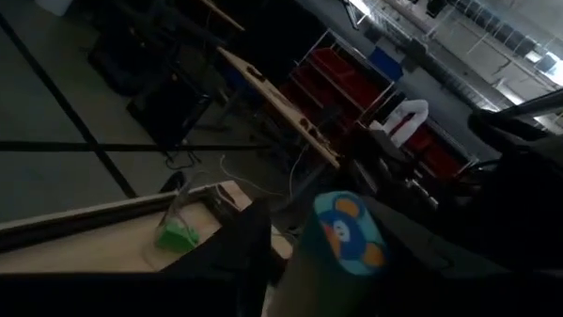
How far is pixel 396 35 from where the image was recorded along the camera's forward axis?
4.103 m

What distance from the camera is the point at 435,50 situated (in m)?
3.839

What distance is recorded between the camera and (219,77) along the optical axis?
156.59 inches

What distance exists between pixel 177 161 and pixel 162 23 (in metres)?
1.470

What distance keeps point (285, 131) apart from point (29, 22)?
2661 mm

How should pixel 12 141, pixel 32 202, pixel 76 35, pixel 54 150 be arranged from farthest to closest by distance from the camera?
pixel 76 35
pixel 54 150
pixel 12 141
pixel 32 202

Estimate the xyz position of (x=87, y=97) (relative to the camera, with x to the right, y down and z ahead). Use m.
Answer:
(-1.409, -0.445, 2.221)

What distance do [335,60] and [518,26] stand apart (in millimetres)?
1939

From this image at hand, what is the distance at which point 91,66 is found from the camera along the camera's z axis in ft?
8.489

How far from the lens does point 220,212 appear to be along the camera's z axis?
681 mm

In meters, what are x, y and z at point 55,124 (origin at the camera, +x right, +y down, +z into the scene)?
(-1.320, -0.198, 1.787)

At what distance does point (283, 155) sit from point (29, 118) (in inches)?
102.37

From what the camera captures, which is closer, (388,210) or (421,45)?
(388,210)

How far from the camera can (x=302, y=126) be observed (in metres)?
2.883

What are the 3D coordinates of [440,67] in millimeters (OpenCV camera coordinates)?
(2035, -1168, 3835)

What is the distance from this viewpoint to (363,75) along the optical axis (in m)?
3.701

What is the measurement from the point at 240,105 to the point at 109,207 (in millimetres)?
3794

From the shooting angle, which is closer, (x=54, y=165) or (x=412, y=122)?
(x=54, y=165)

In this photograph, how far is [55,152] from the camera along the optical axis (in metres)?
1.626

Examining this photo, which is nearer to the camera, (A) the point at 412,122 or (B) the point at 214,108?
(A) the point at 412,122

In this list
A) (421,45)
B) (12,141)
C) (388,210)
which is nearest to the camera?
(388,210)

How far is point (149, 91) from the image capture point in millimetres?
2418

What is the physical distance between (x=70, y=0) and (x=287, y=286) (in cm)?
354.8
